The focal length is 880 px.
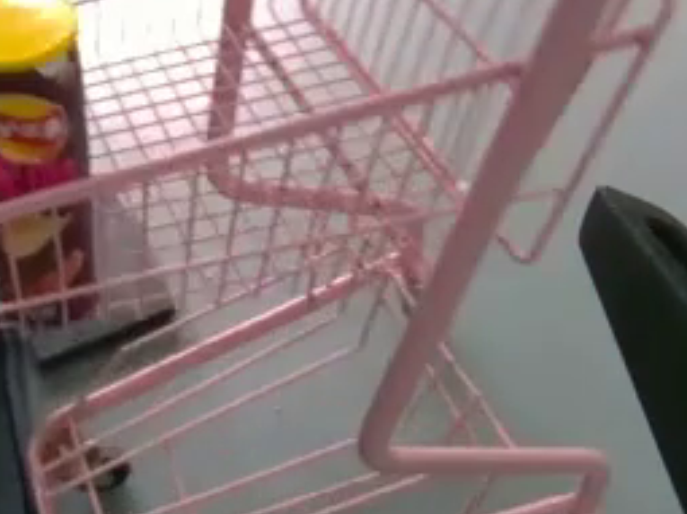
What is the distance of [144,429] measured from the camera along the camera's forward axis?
45.49 inches

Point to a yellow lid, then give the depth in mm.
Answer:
(12, 28), 416 mm

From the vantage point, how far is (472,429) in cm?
119.9

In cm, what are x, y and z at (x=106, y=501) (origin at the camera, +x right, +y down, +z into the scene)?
(-29.7, 30.9, 108.2)

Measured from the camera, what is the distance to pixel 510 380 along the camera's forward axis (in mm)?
1271

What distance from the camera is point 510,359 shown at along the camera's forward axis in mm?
1294

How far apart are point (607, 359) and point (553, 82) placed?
2.865ft

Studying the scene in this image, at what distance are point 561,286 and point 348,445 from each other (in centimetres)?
41.9

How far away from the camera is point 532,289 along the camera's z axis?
1.370 m

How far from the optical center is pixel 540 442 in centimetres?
121.2

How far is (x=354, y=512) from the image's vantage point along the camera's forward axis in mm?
1110

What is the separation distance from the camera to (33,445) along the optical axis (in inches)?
39.95

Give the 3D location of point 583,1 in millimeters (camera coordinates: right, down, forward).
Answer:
(114, -125, 462)

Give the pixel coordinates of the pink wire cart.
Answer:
(445, 111)

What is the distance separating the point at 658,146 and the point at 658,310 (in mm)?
1590
